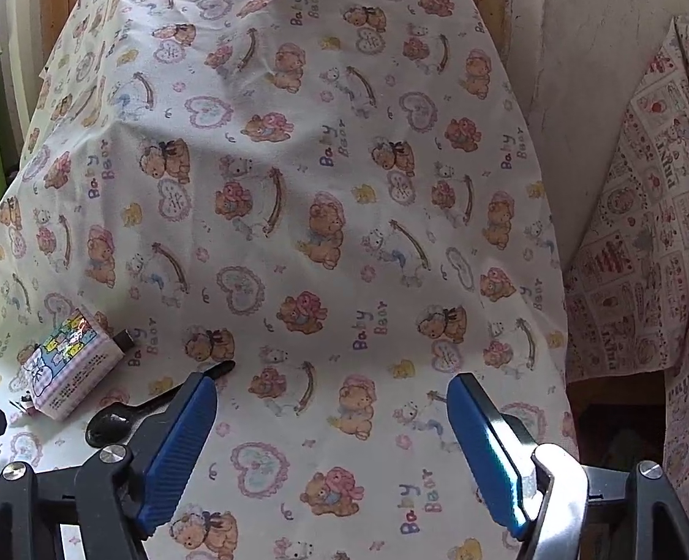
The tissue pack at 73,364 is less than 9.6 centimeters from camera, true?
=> no
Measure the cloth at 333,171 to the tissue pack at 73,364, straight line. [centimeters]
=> about 22 centimeters
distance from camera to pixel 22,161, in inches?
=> about 13 inches
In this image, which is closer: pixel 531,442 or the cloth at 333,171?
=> pixel 531,442
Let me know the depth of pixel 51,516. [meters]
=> about 0.05 meters
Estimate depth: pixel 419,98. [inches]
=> about 11 inches
